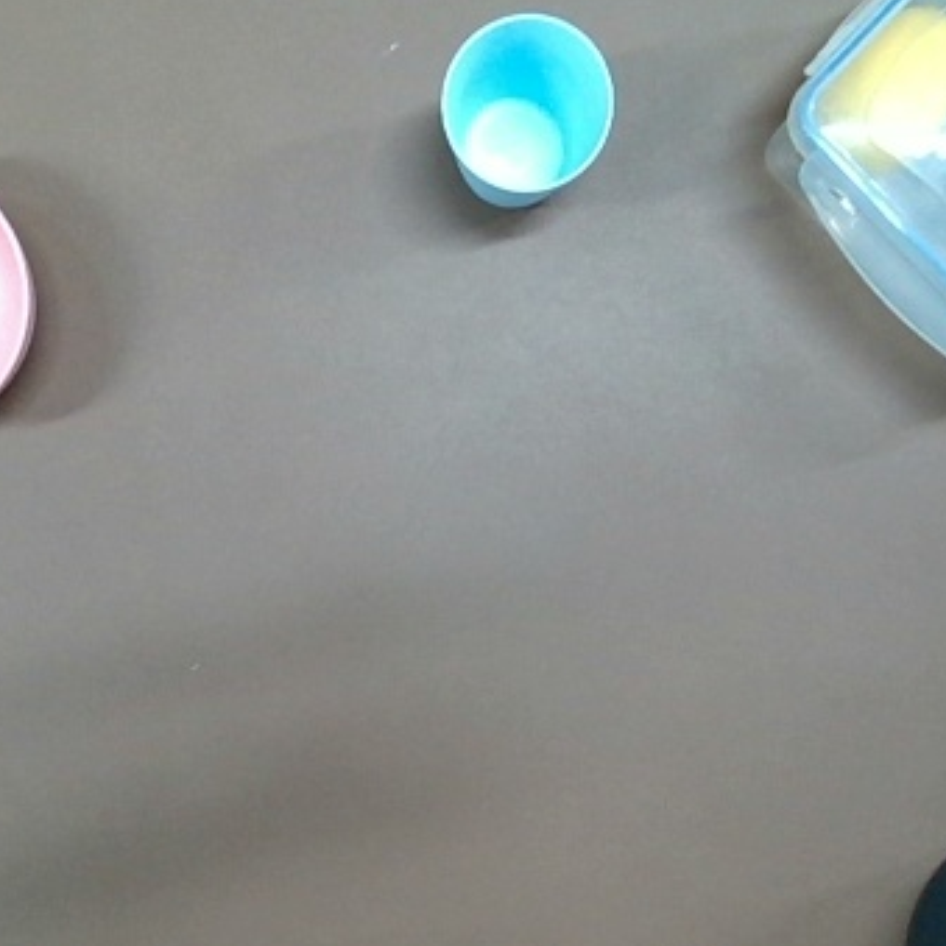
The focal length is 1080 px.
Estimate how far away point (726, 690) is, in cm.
59.0
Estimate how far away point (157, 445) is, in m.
0.57
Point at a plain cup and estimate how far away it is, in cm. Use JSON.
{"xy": [528, 85], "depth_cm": 53.4}
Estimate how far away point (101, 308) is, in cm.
56.3
